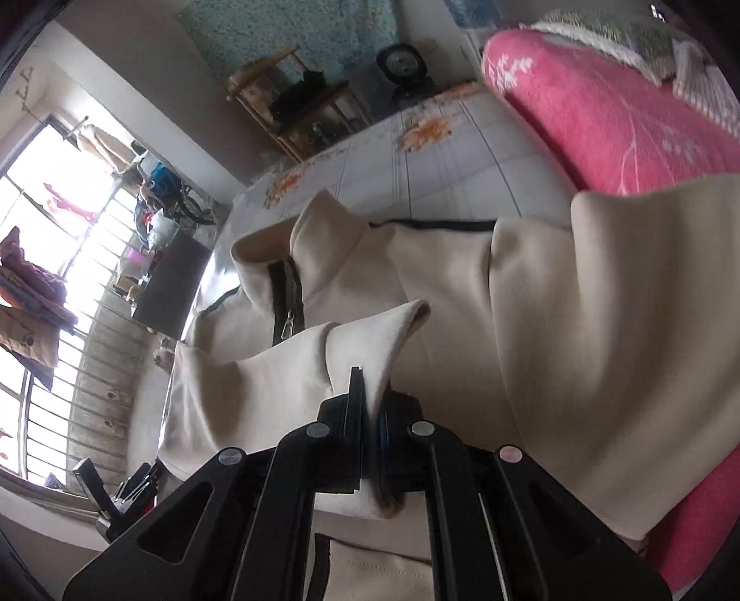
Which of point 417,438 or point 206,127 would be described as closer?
point 417,438

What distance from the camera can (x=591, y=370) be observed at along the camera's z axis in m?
0.108

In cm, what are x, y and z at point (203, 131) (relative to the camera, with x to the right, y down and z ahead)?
(-93.7, -100.5, 120.7)

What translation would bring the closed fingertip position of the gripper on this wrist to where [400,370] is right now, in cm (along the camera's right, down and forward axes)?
(2.2, 0.7, 6.1)

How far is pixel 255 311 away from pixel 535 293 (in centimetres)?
28.3

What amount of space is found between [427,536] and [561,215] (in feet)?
0.781

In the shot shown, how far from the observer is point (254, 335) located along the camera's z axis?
12.24 inches

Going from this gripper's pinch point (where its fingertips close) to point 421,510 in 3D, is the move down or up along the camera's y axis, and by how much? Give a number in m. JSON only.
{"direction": "down", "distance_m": 0.087}

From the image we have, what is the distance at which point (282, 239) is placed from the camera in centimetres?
28.8

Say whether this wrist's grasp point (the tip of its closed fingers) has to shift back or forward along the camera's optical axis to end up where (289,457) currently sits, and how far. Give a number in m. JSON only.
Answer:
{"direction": "back", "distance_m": 0.064}

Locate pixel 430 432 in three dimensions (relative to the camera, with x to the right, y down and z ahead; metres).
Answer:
(0.018, 0.036, 0.074)

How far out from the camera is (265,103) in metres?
1.279

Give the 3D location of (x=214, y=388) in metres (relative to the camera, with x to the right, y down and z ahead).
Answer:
(-0.165, 0.089, 0.269)

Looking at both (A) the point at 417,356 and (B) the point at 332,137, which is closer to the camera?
(A) the point at 417,356

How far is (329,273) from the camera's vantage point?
0.248m

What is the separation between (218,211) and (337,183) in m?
1.662

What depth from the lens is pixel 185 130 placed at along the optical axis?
43.73 inches

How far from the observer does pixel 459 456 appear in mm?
64

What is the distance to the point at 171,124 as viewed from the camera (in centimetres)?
104.6

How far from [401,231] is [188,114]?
5.604 ft

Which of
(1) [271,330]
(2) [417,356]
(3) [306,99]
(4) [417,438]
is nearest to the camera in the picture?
(4) [417,438]

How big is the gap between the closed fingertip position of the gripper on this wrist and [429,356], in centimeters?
6.8

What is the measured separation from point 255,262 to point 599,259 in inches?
11.10

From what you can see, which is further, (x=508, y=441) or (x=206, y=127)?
(x=206, y=127)

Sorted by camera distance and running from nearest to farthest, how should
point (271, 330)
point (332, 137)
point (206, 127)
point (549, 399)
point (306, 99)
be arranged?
1. point (549, 399)
2. point (271, 330)
3. point (306, 99)
4. point (206, 127)
5. point (332, 137)

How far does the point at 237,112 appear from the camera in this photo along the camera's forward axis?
4.542ft

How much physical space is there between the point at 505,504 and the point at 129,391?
9.150 ft
